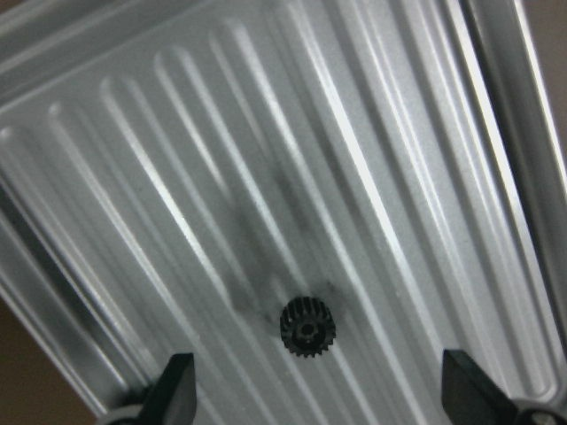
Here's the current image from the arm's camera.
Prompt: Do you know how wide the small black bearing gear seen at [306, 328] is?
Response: 2.2 centimetres

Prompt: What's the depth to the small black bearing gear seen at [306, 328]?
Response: 16.6 centimetres

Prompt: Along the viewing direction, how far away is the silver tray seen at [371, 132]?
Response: 15.2 centimetres

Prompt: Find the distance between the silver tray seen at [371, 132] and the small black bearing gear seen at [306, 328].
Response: 8.1 centimetres

